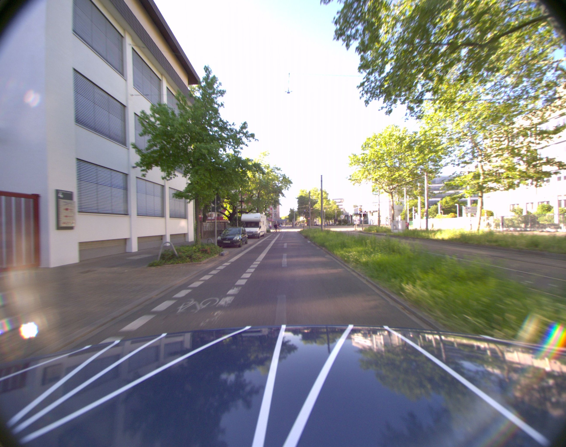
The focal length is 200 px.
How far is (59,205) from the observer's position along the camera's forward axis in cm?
741

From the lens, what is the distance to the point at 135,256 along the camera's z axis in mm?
10554

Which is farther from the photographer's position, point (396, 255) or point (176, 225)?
point (176, 225)

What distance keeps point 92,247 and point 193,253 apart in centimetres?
467

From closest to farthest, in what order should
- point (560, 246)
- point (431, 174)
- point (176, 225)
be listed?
point (560, 246), point (176, 225), point (431, 174)

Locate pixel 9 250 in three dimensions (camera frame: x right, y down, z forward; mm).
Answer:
(-8859, 788, 6408)

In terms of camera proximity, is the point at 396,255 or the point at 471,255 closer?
the point at 396,255

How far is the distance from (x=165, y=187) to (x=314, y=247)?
11344 mm

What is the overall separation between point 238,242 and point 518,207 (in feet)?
173

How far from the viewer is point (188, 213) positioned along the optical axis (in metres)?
17.4

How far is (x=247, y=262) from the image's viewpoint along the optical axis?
8.93 m

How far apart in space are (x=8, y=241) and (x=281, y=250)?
10718mm

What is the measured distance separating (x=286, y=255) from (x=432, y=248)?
9.21 metres

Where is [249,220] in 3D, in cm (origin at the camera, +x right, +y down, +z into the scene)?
(-395, -56, 2254)

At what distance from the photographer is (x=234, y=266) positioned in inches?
322

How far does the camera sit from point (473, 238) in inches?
495

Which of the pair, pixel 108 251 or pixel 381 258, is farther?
pixel 108 251

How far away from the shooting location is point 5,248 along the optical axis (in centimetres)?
635

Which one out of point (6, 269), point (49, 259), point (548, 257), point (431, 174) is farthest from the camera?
point (431, 174)

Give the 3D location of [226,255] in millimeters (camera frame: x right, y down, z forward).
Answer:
(-3092, 1583, 10689)

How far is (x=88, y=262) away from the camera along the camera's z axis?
28.9 feet

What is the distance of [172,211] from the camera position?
49.6 feet

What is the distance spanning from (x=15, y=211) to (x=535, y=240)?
23.4 metres
